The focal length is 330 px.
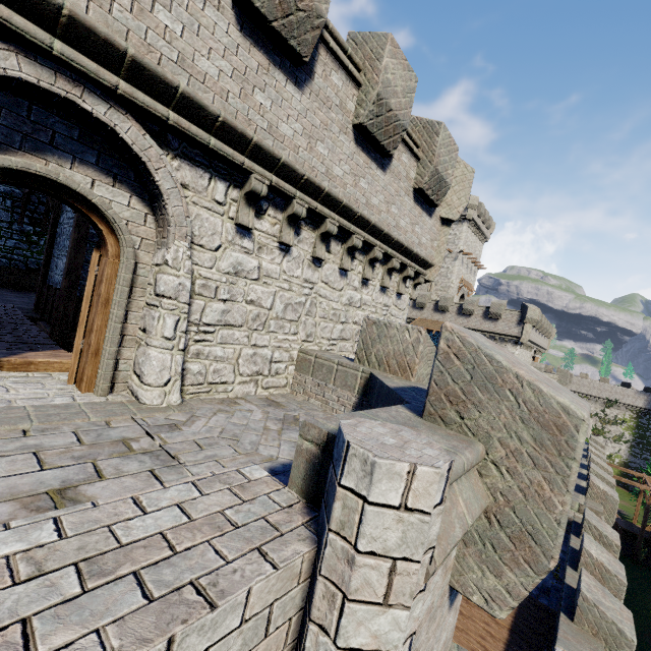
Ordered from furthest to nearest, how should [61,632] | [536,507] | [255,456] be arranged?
[255,456] > [536,507] > [61,632]

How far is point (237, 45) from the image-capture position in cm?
475

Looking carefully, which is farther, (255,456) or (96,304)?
(96,304)

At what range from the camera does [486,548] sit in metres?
2.71

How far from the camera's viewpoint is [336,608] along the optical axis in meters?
1.65

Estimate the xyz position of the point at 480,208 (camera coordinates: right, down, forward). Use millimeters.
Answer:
(22503, -17043, 47219)

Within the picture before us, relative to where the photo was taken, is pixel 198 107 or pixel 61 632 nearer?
pixel 61 632

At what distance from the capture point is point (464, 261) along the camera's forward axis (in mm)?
48469

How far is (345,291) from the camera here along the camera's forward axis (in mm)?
8289

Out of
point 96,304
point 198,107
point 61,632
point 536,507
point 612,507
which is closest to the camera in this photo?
point 61,632

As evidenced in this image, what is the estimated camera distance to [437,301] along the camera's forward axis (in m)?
41.8

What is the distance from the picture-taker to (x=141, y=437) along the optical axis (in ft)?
12.8

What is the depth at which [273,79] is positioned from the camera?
5281mm

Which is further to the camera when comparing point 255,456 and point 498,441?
point 255,456

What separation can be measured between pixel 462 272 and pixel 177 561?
2060 inches

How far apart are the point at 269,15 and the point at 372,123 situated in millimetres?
2806

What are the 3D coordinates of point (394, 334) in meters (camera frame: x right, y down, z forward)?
(1.31, 0.16, 6.21)

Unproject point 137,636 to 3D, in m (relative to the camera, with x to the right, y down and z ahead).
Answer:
(-0.70, 1.16, 1.22)

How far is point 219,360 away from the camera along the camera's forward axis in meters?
5.87

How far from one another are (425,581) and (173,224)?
495cm

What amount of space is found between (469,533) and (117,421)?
417cm

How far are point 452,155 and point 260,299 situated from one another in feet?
24.2

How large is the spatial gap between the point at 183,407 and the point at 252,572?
12.7 feet
